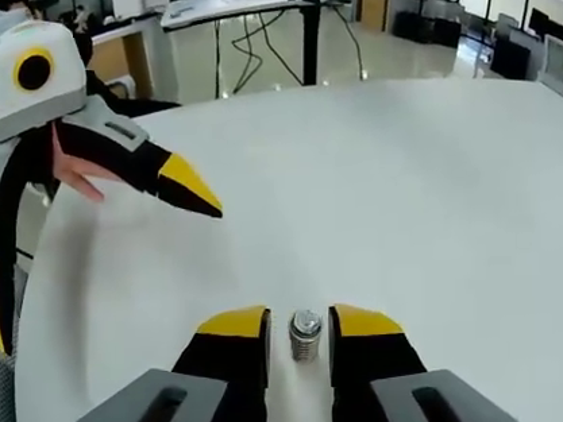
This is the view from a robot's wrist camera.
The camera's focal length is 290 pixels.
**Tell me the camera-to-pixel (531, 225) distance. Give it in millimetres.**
216

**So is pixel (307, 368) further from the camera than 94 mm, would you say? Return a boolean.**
true

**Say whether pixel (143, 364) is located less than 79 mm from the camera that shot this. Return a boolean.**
false

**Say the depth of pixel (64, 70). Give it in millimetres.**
118

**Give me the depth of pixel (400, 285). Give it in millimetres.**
193

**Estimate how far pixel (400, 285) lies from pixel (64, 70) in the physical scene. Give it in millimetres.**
267

